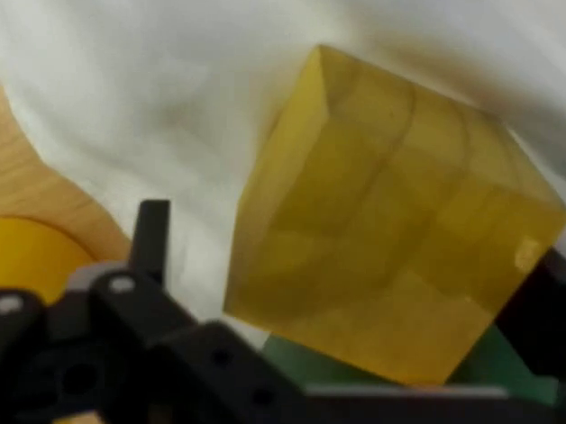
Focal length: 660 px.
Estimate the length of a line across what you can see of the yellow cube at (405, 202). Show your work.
Physical span ≈ 6.4 cm
Edge pixels: (337, 359), (450, 100)
Span in pixels = √((450 - 337)² + (359 - 100)²) = 283 px
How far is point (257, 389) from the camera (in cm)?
8.6
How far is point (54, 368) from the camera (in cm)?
11.0
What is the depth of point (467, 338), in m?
0.13
